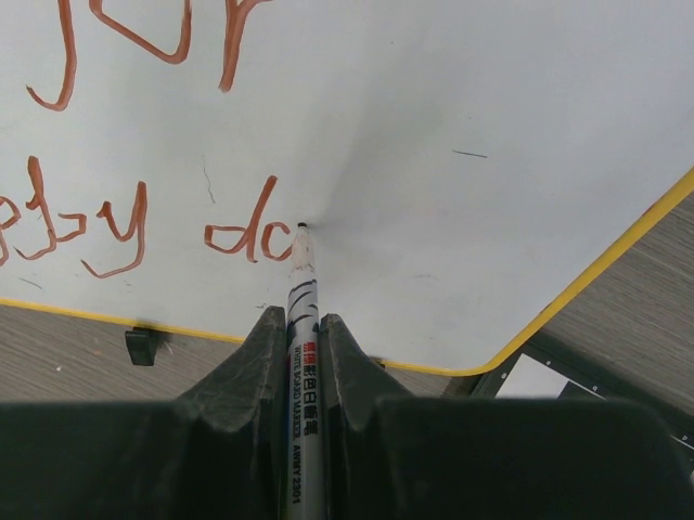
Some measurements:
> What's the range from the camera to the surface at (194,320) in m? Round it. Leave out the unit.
0.27
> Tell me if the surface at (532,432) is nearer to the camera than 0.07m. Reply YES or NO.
YES.
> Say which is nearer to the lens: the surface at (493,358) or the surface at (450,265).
surface at (450,265)
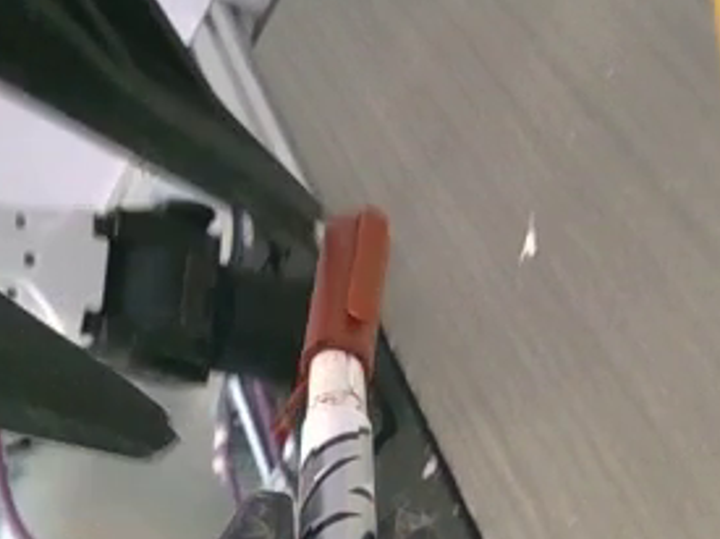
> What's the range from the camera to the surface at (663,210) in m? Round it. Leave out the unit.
0.46
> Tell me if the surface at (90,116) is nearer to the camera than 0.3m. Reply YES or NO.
YES.
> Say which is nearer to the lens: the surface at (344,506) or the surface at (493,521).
surface at (344,506)
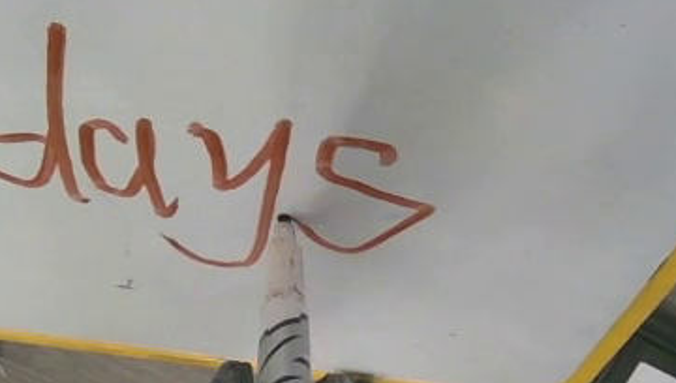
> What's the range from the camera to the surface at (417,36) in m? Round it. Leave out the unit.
0.14
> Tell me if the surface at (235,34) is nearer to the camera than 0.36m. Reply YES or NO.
YES.
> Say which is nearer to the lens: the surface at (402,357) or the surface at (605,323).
surface at (605,323)
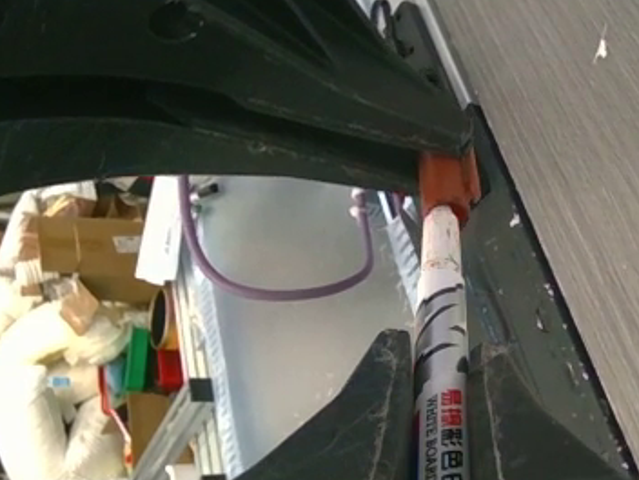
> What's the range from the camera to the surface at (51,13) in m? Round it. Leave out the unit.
0.13
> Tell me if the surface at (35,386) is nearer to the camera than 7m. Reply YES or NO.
YES.
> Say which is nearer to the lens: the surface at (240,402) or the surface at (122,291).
surface at (240,402)
